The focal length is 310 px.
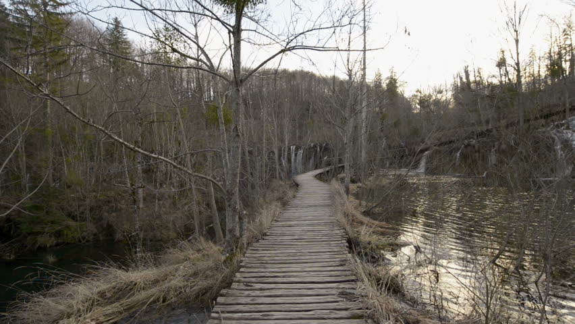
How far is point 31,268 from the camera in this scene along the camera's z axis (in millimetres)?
10242

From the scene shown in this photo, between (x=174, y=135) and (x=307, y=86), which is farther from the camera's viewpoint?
(x=307, y=86)

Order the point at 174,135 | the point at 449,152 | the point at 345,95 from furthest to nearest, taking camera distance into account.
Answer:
1. the point at 449,152
2. the point at 174,135
3. the point at 345,95

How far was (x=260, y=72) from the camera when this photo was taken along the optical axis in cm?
543

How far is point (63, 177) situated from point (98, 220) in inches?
121

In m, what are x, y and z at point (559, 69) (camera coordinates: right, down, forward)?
(17.79, -6.02, 20.22)

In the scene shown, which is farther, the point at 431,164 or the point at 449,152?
the point at 449,152

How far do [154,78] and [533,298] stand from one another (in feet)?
31.4

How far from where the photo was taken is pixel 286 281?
161 inches

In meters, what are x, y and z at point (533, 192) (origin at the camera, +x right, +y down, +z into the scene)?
(3.56, 0.44, 4.48)

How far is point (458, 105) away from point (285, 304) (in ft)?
117

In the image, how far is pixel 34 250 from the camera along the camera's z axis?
11.9 metres

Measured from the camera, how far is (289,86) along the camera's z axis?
91.5 ft

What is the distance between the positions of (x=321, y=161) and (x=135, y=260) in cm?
2457

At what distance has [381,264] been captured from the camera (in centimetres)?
606

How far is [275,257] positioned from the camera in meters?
5.06

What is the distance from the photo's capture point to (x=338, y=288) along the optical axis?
3791 millimetres

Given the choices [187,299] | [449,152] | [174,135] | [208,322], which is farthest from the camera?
[449,152]

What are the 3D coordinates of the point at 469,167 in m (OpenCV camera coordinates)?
(8.53, 0.24, 14.52)

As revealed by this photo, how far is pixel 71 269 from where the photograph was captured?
1013 centimetres

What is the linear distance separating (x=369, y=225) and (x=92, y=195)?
13673mm

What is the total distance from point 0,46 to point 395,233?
53.0ft
